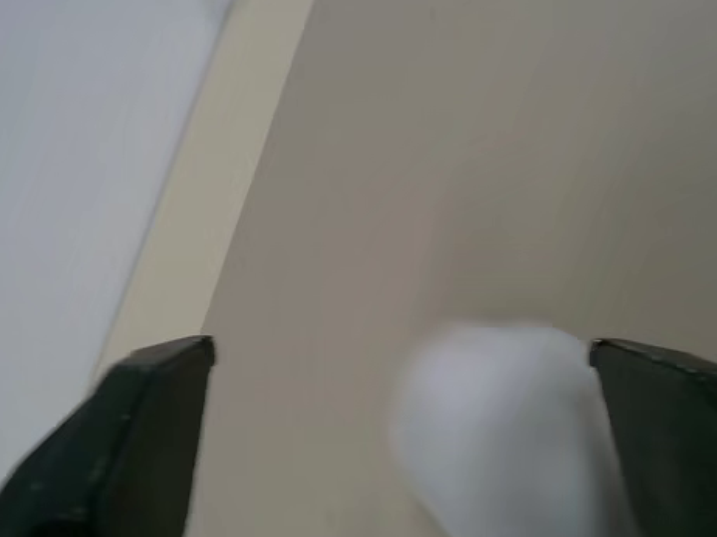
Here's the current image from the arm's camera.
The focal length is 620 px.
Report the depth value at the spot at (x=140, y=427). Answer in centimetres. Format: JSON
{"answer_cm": 6.6}
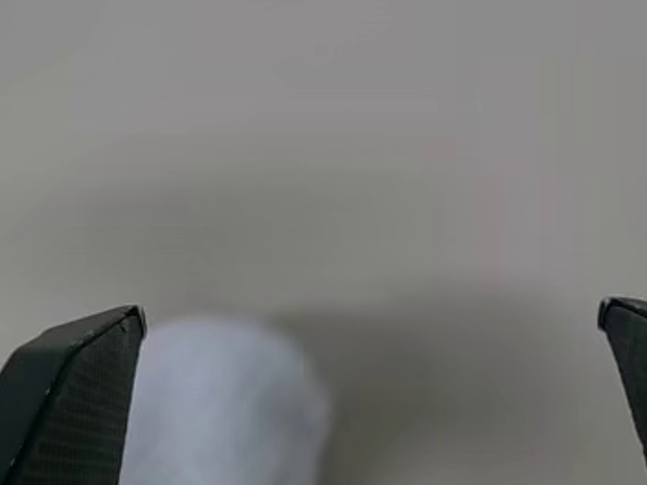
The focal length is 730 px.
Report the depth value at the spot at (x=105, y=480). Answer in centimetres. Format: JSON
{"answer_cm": 8.5}
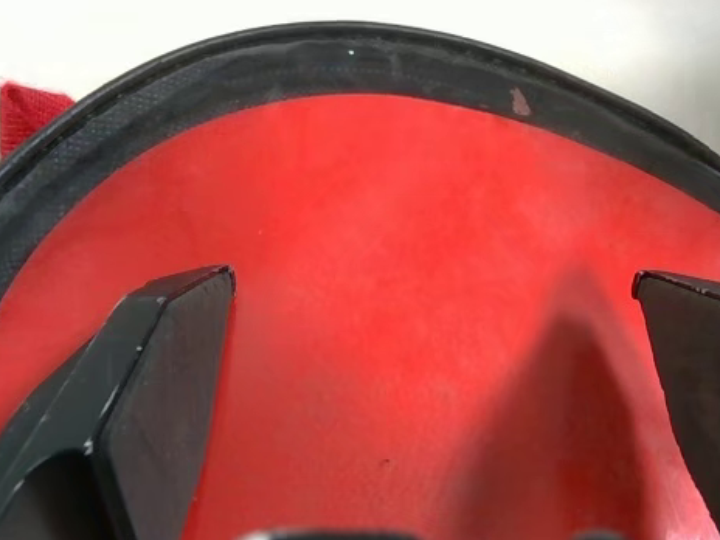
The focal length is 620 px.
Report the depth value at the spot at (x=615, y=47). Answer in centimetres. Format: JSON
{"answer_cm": 17.3}
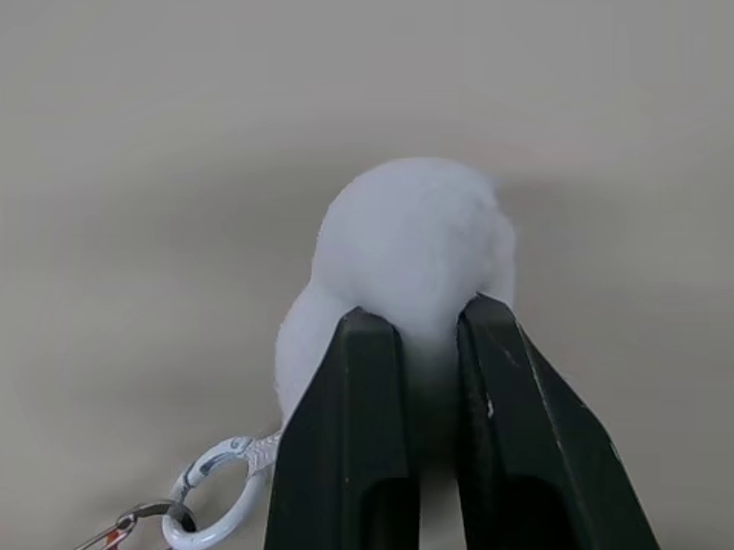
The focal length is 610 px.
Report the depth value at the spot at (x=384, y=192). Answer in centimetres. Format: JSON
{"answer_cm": 8.8}
